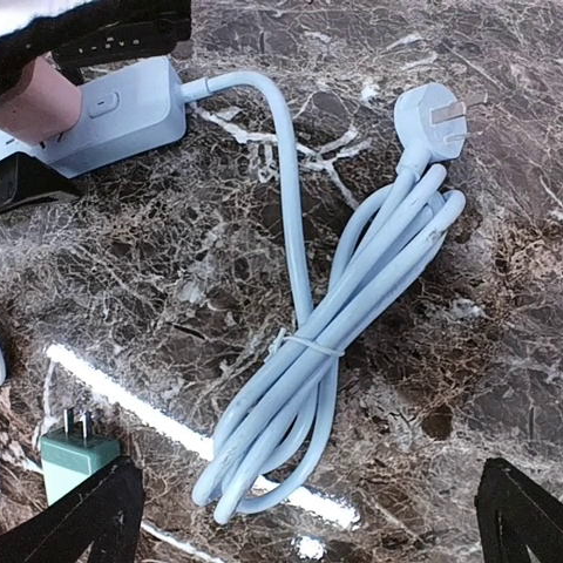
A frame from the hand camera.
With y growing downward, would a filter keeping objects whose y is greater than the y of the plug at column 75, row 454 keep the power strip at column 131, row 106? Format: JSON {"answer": "no"}
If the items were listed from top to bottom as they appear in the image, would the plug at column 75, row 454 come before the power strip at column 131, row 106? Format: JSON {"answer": "no"}
